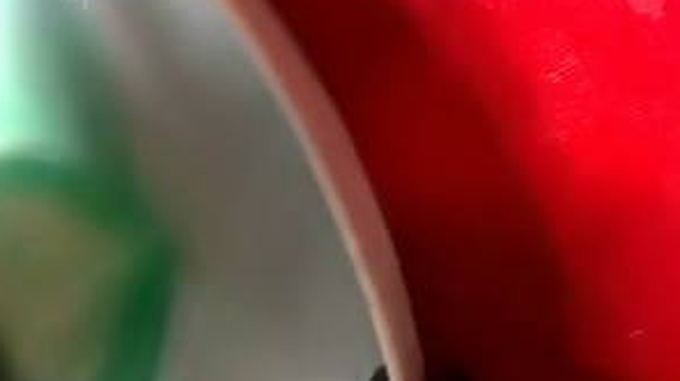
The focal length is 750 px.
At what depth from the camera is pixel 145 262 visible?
0.121 meters

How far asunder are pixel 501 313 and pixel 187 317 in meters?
0.052

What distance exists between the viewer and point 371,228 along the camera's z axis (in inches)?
3.86

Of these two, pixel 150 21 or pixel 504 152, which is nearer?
pixel 504 152

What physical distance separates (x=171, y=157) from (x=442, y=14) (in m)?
0.049

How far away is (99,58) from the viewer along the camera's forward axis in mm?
118

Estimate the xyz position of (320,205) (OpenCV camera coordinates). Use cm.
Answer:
(-0.2, 0.2, 10.1)

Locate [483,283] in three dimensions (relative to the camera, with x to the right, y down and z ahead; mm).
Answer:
(18, 12, 94)

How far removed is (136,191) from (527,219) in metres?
0.063

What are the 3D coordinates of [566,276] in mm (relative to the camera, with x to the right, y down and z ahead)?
(27, 10, 87)

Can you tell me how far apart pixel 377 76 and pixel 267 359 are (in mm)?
46

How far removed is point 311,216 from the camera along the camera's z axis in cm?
10.3

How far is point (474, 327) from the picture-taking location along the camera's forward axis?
0.096 metres

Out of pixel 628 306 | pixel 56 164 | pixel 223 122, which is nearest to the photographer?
pixel 628 306

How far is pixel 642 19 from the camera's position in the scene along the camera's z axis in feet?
0.248

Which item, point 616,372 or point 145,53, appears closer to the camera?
point 616,372

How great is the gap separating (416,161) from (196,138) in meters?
0.035

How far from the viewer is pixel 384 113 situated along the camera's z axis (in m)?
0.096

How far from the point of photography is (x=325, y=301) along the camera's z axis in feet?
0.345

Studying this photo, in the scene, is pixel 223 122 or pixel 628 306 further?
pixel 223 122

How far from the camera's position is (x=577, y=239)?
0.086 metres

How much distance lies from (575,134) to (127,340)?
0.077m

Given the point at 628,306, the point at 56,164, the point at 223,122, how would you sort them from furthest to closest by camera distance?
the point at 56,164, the point at 223,122, the point at 628,306
